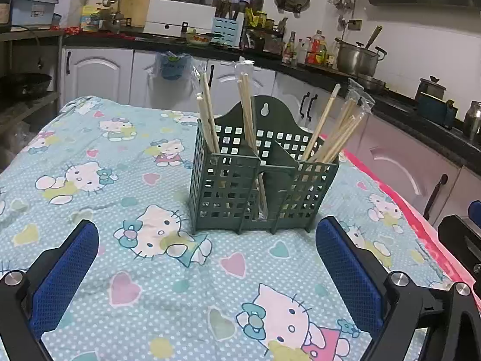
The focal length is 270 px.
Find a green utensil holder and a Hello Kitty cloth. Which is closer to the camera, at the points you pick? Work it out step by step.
Green utensil holder: pixel (224, 193), depth ≈ 29.9 cm
Hello Kitty cloth: pixel (181, 325), depth ≈ 19.1 cm
Compare the depths: 19.1 < 29.9
Closer: Hello Kitty cloth
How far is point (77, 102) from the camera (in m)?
0.654
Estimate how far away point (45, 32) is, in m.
0.996
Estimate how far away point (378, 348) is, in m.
0.040
